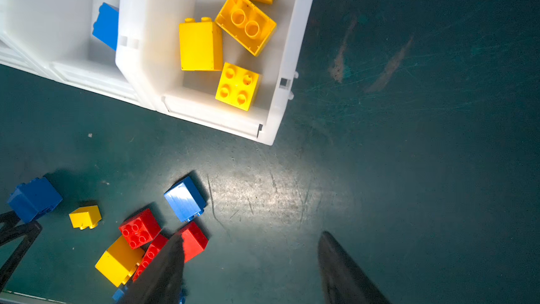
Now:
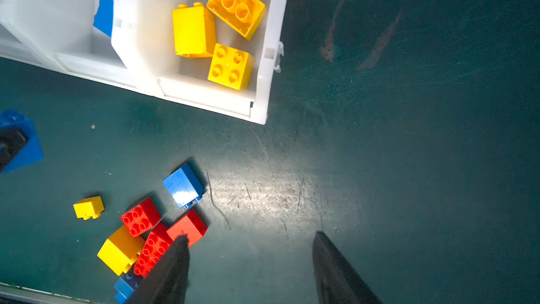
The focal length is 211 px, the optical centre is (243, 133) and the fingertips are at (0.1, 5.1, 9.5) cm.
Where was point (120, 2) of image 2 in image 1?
[126, 19]
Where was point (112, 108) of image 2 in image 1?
[111, 118]
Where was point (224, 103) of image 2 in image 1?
[231, 122]
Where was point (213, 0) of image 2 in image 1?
[222, 15]
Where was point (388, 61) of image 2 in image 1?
[397, 85]
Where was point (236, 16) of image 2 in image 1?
[245, 33]
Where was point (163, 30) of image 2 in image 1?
[169, 46]
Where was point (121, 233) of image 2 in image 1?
[120, 245]
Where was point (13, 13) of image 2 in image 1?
[6, 22]
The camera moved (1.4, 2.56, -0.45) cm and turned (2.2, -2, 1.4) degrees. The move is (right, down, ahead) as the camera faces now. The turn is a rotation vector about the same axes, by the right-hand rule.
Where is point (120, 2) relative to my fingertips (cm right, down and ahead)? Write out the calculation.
Same point in image 1: (126, 19)
Lens distortion: small
Corrected for the turn = (126, 19) rotated by (-2.2, 2, -1.4) degrees = (135, 34)
Parallax in y = 34 - 2 = 32 px
Pixels from centre = 34 - 133 = -99 px
Depth = (focal length · move down - pixels from centre · move ahead) / parallax = (211 · 2.56 - (-99) · (-0.45)) / 32 = (540.16 - 44.55) / 32 = 495.61 / 32 = 15.5 cm
Right of the camera ≈ -9.1 cm
Down from the camera ≈ -8.9 cm
From the fingertips = (right, down, depth) - fingertips = (-9.1, -8.9, 15.5) - (0.1, 5.1, 9.5) = (-9.2, -14.0, 6.0) cm
Between the fingers? no
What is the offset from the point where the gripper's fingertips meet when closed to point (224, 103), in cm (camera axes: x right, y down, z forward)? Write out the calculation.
Same point in image 1: (231, 122)
Lens distortion: small
Corrected for the turn = (231, 122) rotated by (-2.2, 2, -1.4) degrees = (238, 130)
Parallax in y = 130 - 103 = 27 px
Pixels from centre = 130 - 133 = -3 px
Depth = (focal length · move down - pixels from centre · move ahead) / parallax = (211 · 2.56 - (-3) · (-0.45)) / 27 = (540.16 - 1.35) / 27 = 538.81 / 27 = 20.0 cm
Right of the camera = (x - centre x) · depth / focal length = (224 - 243) · 20.0 / 211 = -1.8 cm
Down from the camera = (y - centre y) · depth / focal length = (103 - 133) · 20.0 / 211 = -2.8 cm
From the fingertips = (right, down, depth) - fingertips = (-1.8, -2.8, 20.0) - (0.1, 5.1, 9.5) = (-1.9, -7.9, 10.5) cm
Between the fingers? no
